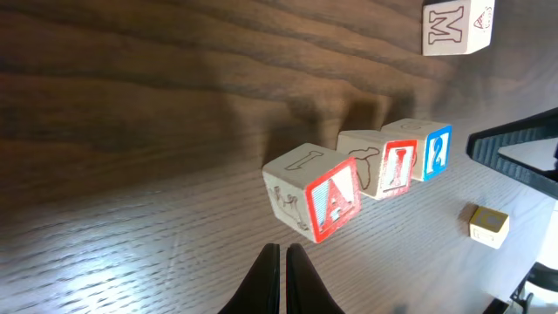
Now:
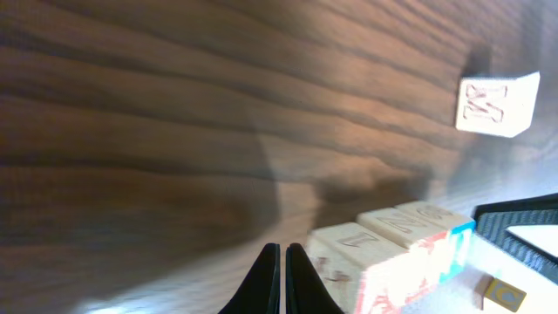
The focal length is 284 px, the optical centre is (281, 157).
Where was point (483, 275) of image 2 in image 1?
[467, 204]
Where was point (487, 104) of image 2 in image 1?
[448, 26]
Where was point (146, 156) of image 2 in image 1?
[132, 69]
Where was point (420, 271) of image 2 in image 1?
[389, 173]
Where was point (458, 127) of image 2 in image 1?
[425, 54]
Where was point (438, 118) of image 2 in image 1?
[404, 45]
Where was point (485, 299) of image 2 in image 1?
[471, 225]
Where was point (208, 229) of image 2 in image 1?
[195, 139]
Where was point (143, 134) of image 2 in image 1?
[128, 50]
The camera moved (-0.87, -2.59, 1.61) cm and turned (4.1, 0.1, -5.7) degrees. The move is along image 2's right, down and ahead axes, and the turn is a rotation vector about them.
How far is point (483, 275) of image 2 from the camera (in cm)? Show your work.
Match in image 1: (467, 204)
Lens distortion: small
Corrected for the turn = (467, 204) rotated by (-4.1, -0.1, 5.7) degrees = (463, 244)
Disparity in y = 244 - 275 = -31 px
Pixels from centre = 244 - 157 = 87 px
Depth = (focal length * move down - pixels from centre * move ahead) / disparity = (284 * (-2.59) - 87 * 1.61) / (-31) = (-735.56 - 140.07) / (-31) = -875.63 / (-31) = 28.2 cm
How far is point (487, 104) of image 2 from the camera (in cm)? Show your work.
Match in image 1: (448, 26)
Lens distortion: small
Corrected for the turn = (448, 26) rotated by (-4.1, -0.1, 5.7) degrees = (454, 66)
Disparity in y = 66 - 104 = -38 px
Pixels from centre = 66 - 157 = -91 px
Depth = (focal length * move down - pixels from centre * move ahead) / disparity = (284 * (-2.59) - (-91) * 1.61) / (-38) = (-735.56 - (-146.51)) / (-38) = -589.05 / (-38) = 15.5 cm
